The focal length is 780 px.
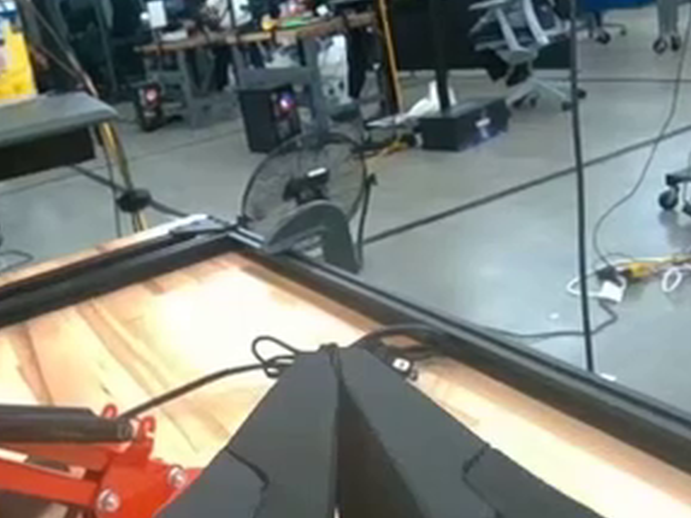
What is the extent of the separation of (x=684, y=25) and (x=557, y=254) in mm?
3910

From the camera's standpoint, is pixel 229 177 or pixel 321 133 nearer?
pixel 229 177

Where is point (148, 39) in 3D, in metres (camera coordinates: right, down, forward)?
(-1.503, -1.664, 5.768)

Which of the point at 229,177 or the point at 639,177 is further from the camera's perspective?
the point at 229,177

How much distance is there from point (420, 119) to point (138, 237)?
4.064 meters

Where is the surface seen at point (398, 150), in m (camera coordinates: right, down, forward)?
(0.318, -0.682, 4.960)

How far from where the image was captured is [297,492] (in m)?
0.065

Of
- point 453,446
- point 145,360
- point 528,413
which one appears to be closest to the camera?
point 453,446

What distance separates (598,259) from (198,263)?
220.3 cm

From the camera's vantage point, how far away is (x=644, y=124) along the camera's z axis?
437.3cm

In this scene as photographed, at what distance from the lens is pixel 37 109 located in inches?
46.30

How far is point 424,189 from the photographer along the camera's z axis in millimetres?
4050

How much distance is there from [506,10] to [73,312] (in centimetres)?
487.8

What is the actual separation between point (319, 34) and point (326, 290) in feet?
15.722

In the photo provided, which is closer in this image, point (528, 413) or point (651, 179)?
point (528, 413)

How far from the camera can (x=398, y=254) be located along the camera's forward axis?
3.257 m

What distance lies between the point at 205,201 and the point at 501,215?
1527 millimetres

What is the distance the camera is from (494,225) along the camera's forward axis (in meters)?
3.370

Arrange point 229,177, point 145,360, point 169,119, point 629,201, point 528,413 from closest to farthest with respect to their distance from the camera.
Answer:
point 528,413 → point 145,360 → point 629,201 → point 229,177 → point 169,119

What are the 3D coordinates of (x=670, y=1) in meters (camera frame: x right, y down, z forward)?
(2.276, -1.825, 5.738)

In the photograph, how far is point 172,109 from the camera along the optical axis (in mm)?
6418

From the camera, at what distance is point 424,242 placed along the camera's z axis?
3324 mm

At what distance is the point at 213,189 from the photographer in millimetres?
4275
